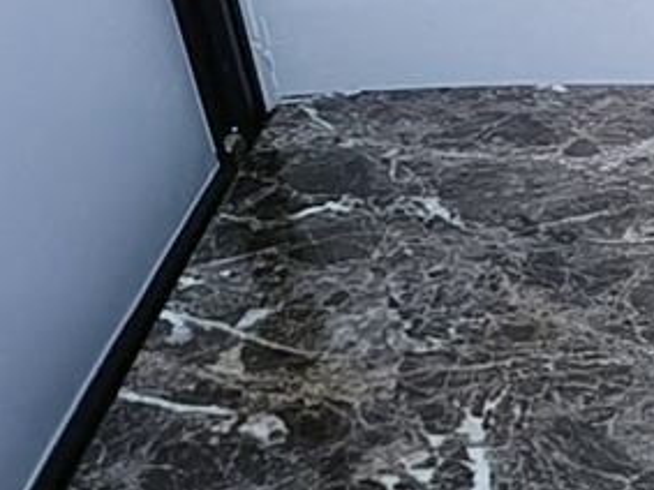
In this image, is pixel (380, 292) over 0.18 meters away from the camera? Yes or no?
Yes
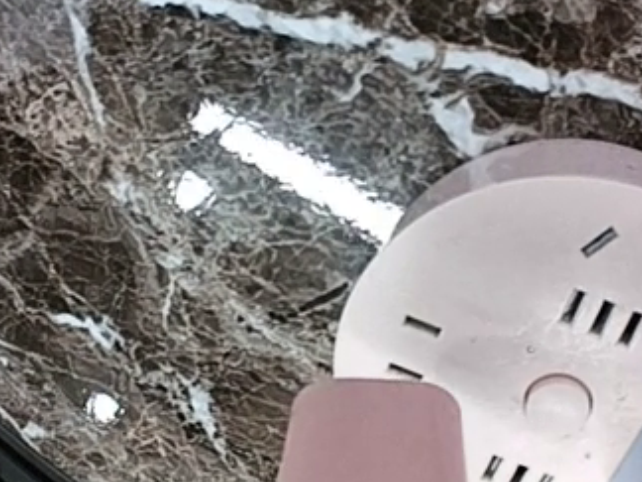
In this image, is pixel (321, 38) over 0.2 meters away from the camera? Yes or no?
No
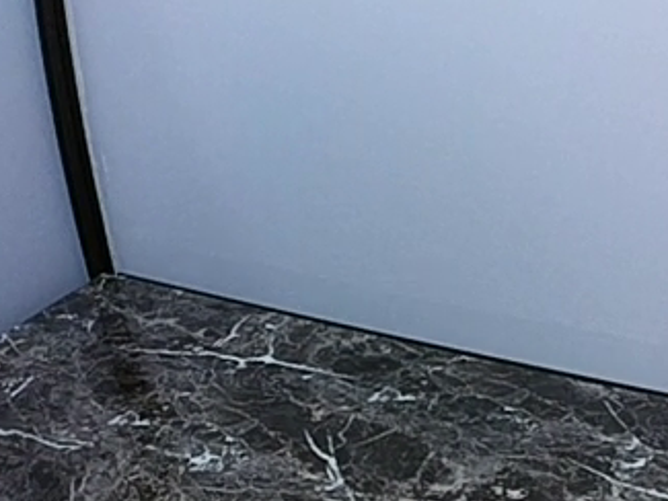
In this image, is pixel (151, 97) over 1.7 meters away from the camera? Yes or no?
No
